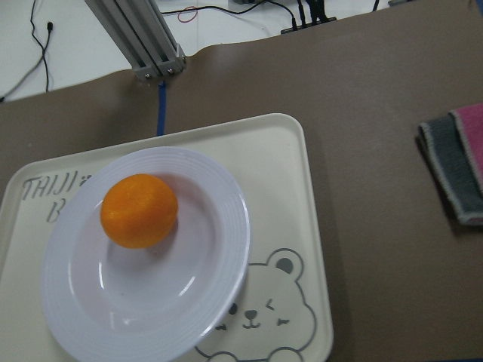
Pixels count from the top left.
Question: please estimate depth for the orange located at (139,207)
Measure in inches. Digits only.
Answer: 13.0

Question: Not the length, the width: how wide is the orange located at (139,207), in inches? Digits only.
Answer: 2.8

